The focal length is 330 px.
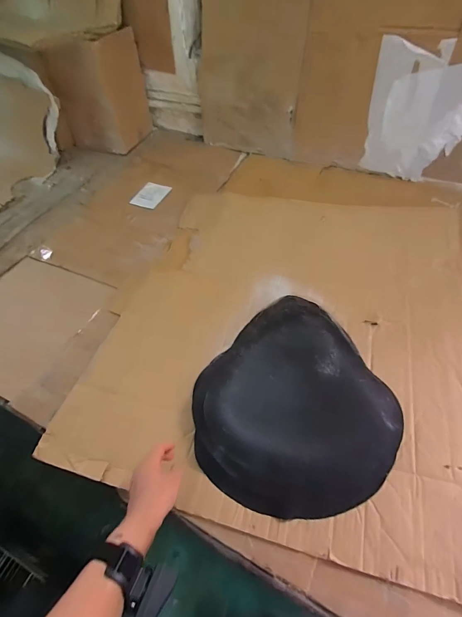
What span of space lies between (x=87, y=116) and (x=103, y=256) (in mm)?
715

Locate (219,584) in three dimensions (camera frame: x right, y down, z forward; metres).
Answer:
(-0.035, 0.845, 1.006)

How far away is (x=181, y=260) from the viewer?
910mm

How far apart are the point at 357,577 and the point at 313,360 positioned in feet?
1.105

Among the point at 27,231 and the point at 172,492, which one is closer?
the point at 172,492

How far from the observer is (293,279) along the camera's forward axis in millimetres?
847

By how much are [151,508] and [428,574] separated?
1.338ft

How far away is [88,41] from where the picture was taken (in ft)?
3.509

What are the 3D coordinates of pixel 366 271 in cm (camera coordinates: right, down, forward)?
(34.3, -9.4, 82.8)

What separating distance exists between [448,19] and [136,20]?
1101 millimetres

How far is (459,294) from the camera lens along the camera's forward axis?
2.453 ft

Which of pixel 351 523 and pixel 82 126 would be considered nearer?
pixel 351 523

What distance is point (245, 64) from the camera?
1130 millimetres

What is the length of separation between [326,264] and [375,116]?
560 mm

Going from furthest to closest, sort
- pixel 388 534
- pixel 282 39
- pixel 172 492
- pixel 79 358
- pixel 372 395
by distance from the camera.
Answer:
pixel 282 39 → pixel 79 358 → pixel 372 395 → pixel 388 534 → pixel 172 492

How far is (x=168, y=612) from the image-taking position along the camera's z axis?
3.302 feet

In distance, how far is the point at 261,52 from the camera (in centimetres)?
108.9

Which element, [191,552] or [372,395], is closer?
[372,395]

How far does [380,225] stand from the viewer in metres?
0.934

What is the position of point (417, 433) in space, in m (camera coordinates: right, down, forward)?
(0.332, 0.223, 0.584)

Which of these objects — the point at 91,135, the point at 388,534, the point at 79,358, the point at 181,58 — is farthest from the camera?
the point at 91,135

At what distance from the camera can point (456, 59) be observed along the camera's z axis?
87.8cm

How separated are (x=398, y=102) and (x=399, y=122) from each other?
0.055 metres
